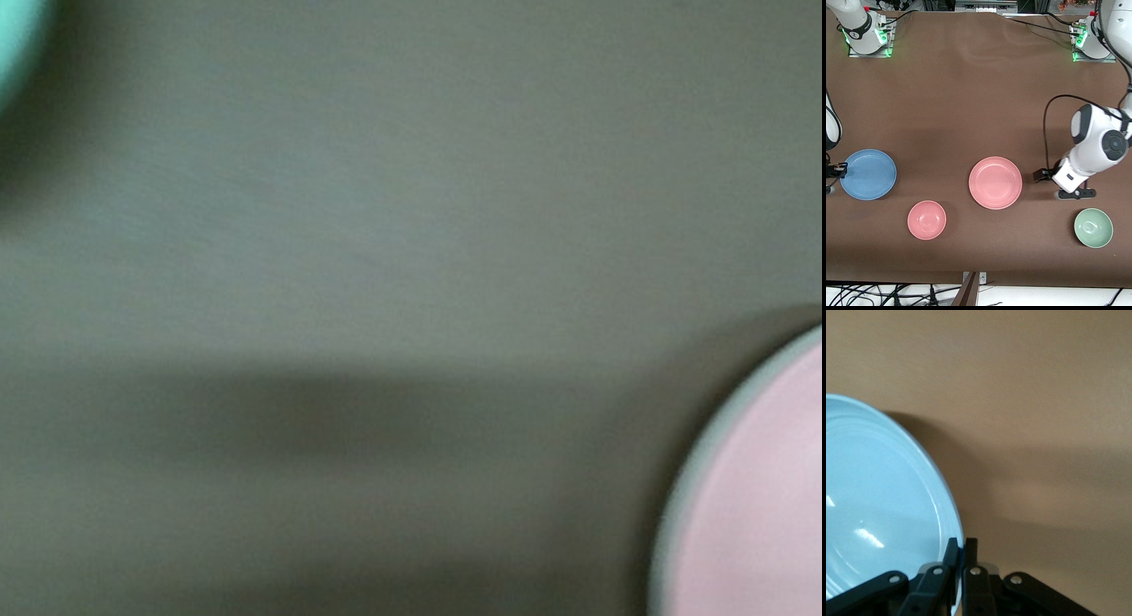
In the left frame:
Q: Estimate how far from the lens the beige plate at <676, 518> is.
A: ~0.252 meters
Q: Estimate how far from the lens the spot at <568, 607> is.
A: ~0.259 meters
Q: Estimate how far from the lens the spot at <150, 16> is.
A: ~0.238 meters
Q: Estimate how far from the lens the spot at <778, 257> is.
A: ~0.268 meters
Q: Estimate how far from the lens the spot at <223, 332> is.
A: ~0.244 meters
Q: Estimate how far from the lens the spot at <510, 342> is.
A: ~0.256 meters
